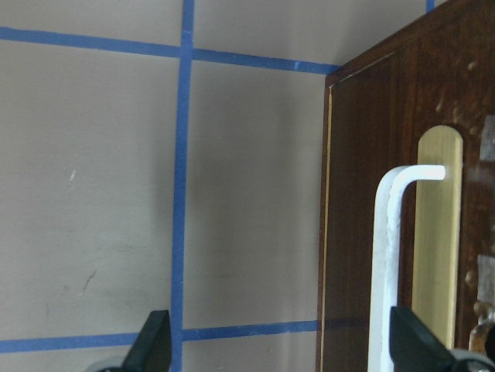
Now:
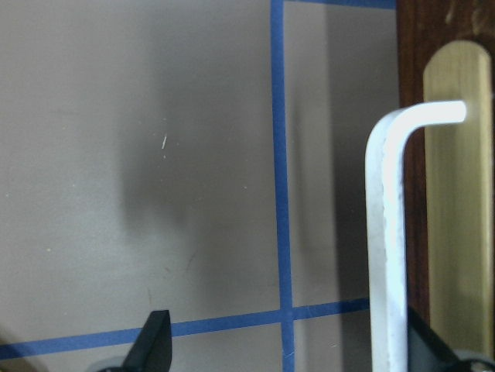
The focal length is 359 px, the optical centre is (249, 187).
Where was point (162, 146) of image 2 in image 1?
[71, 178]
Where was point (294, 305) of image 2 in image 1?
[184, 328]
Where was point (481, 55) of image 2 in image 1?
moved
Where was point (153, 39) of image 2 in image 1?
[70, 86]
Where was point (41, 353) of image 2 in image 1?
out of view
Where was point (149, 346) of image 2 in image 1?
on the gripper
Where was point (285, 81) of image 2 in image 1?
[189, 128]
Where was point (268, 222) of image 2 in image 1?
[165, 250]
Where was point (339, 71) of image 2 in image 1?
[239, 122]
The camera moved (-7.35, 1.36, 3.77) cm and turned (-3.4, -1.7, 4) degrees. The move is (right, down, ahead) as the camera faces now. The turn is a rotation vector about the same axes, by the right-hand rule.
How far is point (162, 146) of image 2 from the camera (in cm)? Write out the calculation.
Same point in image 1: (71, 178)
Lens distortion: small
With the camera's turn undone = (71, 178) rotated by (3.4, 1.7, -4) degrees = (83, 169)
Shift in x = 83 − 162 = -79 px
Pixels from centre = 83 − 249 = -166 px
Depth = (focal length × move right − pixels from centre × move ahead) ÷ shift = (359 × (-7.35) − (-166) × 3.77) ÷ (-79) = (-2638.65 − (-625.82)) ÷ (-79) = -2012.83 ÷ (-79) = 25.5 cm
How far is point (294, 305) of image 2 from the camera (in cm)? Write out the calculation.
Same point in image 1: (184, 328)
Lens distortion: small
With the camera's turn undone = (184, 328) rotated by (3.4, 1.7, -4) degrees = (205, 307)
Shift in x = 205 − 294 = -89 px
Pixels from centre = 205 − 249 = -44 px
Depth = (focal length × move right − pixels from centre × move ahead) ÷ shift = (359 × (-7.35) − (-44) × 3.77) ÷ (-89) = (-2638.65 − (-165.88)) ÷ (-89) = -2472.77 ÷ (-89) = 27.8 cm
